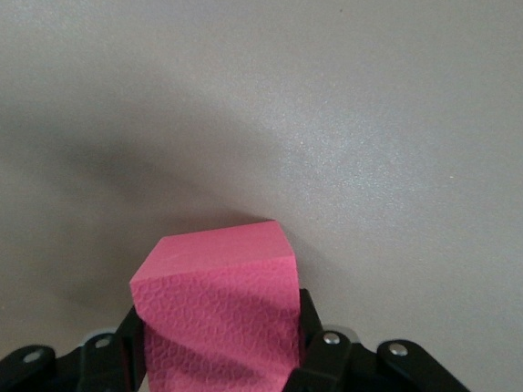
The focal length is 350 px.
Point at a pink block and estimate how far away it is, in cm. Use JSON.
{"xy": [216, 292], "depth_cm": 12.9}
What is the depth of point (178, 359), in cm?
13.1
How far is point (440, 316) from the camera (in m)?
0.186
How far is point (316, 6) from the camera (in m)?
0.169
